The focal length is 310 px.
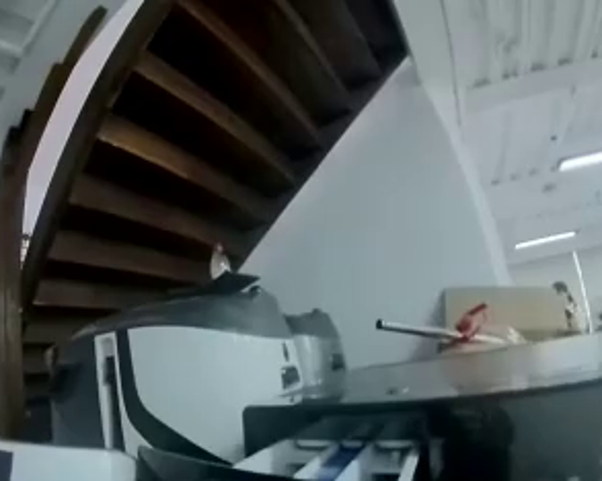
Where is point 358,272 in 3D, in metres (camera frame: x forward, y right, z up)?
(1.826, 0.333, -0.176)

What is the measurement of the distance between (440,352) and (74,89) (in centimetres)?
179.8

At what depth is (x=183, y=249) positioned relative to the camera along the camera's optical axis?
5.705 ft

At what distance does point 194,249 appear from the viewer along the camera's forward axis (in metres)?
1.791

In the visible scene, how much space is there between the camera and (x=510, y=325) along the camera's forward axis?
1324mm

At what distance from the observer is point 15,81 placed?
1218 millimetres

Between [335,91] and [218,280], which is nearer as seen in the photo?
[218,280]

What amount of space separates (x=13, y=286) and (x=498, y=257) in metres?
2.618

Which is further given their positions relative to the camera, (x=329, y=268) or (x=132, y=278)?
(x=329, y=268)

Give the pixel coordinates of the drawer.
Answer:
[354, 465]

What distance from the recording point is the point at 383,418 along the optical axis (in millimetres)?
237

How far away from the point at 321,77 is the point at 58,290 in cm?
175.4

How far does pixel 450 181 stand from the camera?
70.32 inches

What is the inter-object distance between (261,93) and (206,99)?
29.8 centimetres

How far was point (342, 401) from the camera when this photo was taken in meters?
0.271

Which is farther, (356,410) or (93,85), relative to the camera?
(93,85)

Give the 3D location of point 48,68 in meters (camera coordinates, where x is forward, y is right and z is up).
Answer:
(1.198, -1.148, 0.946)

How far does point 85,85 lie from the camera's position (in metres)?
1.151
